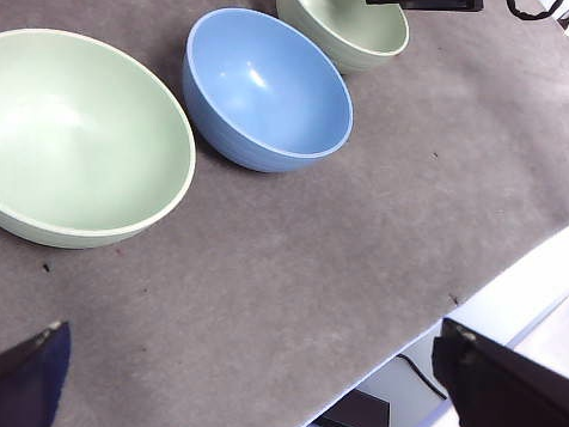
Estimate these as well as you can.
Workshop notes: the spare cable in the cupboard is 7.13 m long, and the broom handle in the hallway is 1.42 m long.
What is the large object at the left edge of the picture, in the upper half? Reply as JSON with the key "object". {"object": "bowl"}
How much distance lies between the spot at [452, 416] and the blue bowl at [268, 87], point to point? 40.5 cm
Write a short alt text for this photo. Three empty pastel-coloured bowls sit on a grey-brown surface, seen from above.
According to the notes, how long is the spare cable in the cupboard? 7.13 m
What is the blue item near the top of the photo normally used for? It is normally used for holding or serving food.
